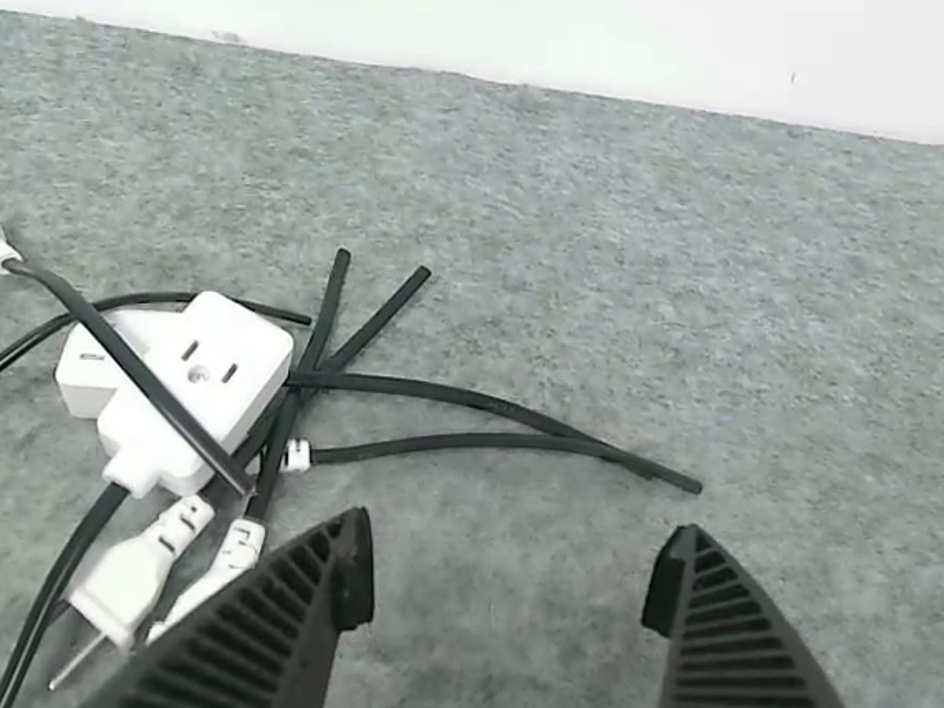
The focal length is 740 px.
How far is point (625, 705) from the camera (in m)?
0.20
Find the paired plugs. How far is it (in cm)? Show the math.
Position in the image: (158, 569)
Opposite edges: (96, 627), (175, 502)
Span in the image = sqrt((175 - 96)^2 + (627 - 502)^2) = 148 px
Physical span ≈ 3.5 cm
Distance = focal length * physical span / span in the image = 740 * 3.5 / 148 = 17.5 cm
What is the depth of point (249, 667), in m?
0.09
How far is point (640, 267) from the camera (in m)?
0.33
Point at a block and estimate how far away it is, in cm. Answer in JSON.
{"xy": [191, 375], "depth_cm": 19.5}
